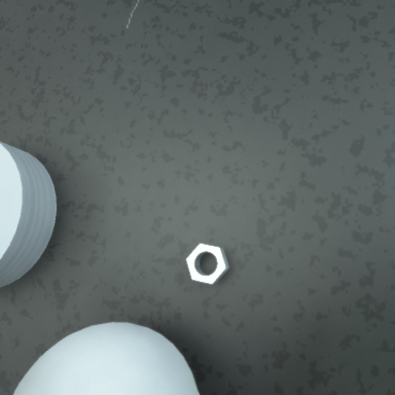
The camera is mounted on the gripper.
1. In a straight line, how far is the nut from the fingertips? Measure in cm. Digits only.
3.6
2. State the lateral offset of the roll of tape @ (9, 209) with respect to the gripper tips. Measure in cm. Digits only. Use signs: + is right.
-7.4
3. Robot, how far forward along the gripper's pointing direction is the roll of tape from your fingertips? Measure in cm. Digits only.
4.2
